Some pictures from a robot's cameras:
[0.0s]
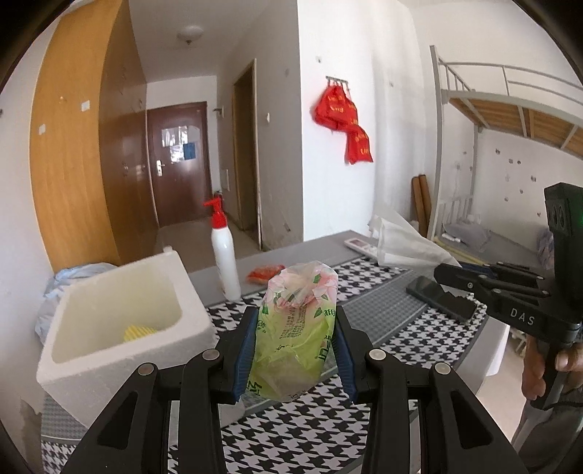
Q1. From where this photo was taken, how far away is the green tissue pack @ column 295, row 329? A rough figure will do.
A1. Around 4 inches.

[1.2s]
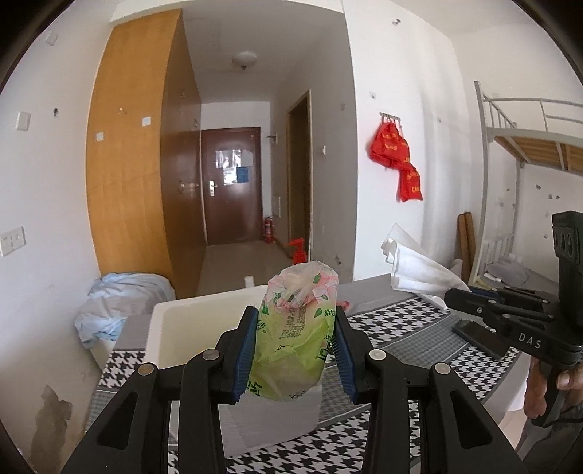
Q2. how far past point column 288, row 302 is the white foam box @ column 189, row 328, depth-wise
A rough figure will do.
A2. Around 7 inches.

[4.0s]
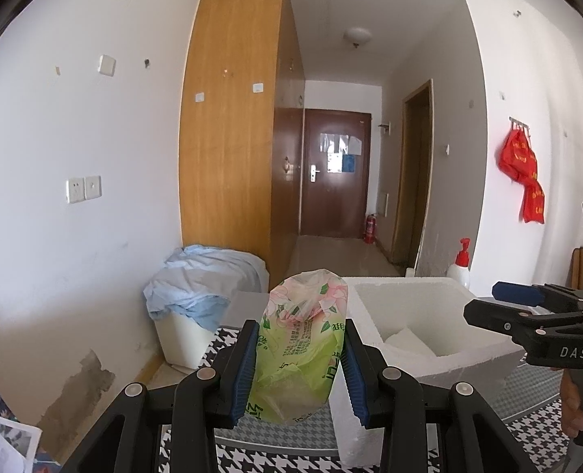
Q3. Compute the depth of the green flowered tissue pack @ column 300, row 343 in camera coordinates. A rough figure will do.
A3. Around 4 inches.

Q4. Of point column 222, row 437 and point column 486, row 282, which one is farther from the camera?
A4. Point column 486, row 282.

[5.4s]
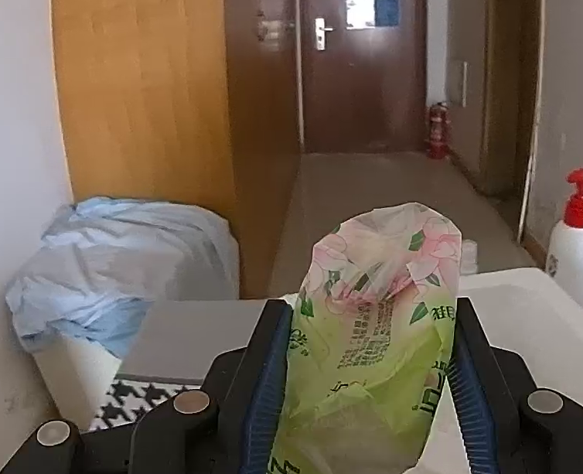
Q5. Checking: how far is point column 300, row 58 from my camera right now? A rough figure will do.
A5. Around 143 inches.

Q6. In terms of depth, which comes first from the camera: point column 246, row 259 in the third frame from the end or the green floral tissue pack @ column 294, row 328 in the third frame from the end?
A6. The green floral tissue pack @ column 294, row 328 in the third frame from the end.

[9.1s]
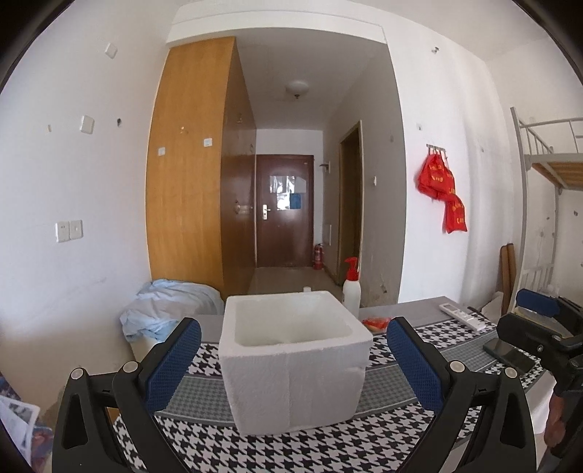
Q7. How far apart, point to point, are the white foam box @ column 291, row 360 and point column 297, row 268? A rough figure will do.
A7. Around 148 inches.

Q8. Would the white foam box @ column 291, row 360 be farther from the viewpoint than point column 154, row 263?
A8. No.

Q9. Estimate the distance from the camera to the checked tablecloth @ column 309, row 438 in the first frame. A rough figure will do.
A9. Around 7 inches.

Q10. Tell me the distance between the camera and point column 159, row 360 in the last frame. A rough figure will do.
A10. Around 3 inches.

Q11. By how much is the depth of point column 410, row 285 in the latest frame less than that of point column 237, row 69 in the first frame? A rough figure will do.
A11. 19 inches.

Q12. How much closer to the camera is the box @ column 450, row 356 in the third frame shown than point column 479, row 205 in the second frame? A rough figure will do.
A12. 65 inches.

